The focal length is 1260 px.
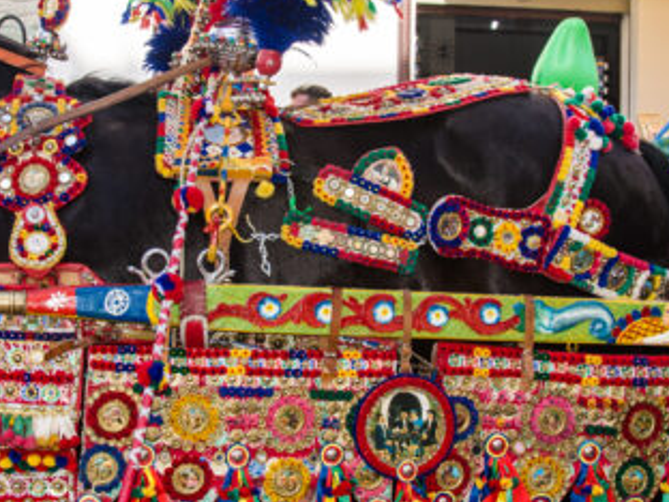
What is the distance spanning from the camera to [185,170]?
2737 millimetres

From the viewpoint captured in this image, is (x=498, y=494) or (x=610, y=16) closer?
(x=498, y=494)

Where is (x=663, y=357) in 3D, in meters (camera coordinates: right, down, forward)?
(0.79, 0.25, 3.04)

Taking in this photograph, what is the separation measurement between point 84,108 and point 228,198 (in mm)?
380

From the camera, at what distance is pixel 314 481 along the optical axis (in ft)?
9.13

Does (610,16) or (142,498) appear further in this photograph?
(610,16)

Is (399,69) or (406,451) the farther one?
(399,69)

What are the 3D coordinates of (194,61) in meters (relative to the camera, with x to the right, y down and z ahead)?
(-0.32, -0.44, 2.87)

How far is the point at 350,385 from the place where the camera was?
9.19ft

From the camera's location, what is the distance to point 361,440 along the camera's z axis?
2772 millimetres

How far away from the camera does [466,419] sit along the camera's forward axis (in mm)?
2878

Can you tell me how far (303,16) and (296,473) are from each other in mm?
1030

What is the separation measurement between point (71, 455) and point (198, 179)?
651 millimetres

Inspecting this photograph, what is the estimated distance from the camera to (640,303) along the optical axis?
9.61ft

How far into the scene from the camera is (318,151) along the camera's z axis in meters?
2.93

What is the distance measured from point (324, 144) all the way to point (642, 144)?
947 millimetres

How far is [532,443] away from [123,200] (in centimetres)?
109

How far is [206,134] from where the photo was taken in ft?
9.20

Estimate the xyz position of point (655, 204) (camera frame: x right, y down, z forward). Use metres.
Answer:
(0.81, -0.12, 3.19)

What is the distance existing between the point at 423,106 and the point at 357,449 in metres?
0.83

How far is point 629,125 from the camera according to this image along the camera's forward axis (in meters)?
3.26
